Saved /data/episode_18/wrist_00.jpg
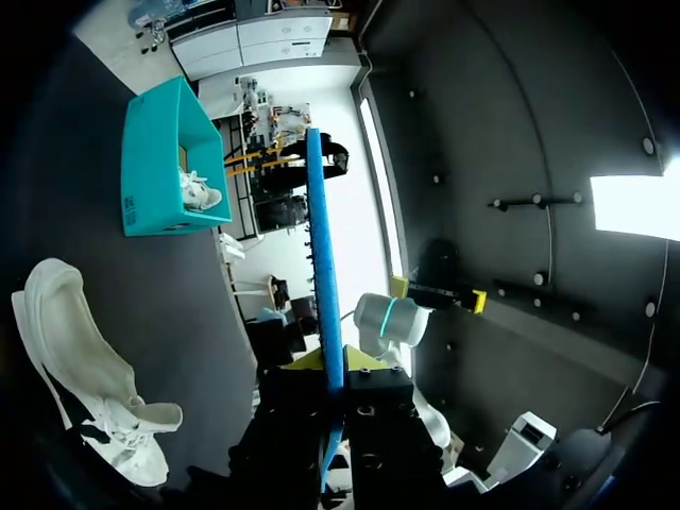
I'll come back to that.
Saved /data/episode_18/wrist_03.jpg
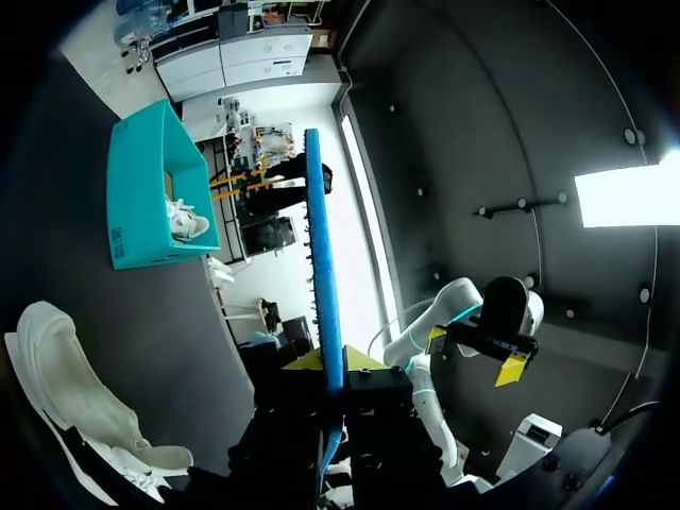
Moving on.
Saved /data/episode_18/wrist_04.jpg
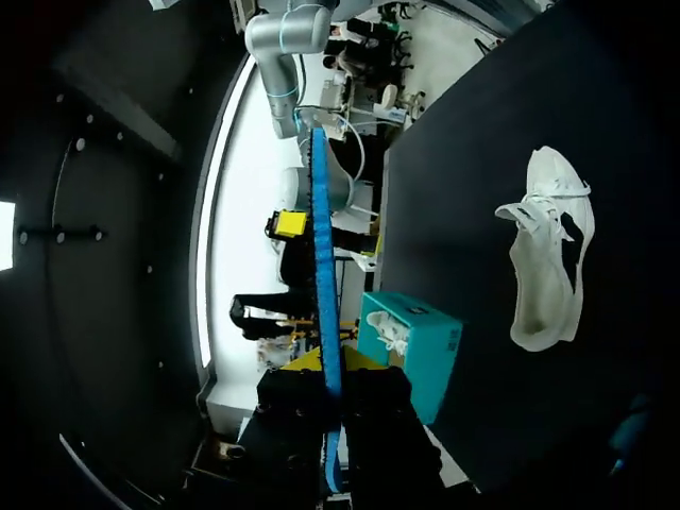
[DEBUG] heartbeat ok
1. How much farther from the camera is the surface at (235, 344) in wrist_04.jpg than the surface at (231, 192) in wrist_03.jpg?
1.05 m
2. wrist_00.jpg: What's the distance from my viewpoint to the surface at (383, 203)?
Around 3.13 m
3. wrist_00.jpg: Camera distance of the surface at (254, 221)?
Around 2.43 m
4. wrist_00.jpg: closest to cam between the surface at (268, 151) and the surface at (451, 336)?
The surface at (268, 151)
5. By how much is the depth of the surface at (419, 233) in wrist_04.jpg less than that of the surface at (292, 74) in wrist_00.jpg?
1.70 m
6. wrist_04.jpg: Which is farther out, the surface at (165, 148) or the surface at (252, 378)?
The surface at (252, 378)
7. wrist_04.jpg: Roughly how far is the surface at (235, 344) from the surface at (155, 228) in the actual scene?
Around 2.17 m
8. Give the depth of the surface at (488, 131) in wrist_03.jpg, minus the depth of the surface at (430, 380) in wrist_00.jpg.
-2.00 m
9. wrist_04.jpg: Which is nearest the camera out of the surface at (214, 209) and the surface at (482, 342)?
The surface at (482, 342)
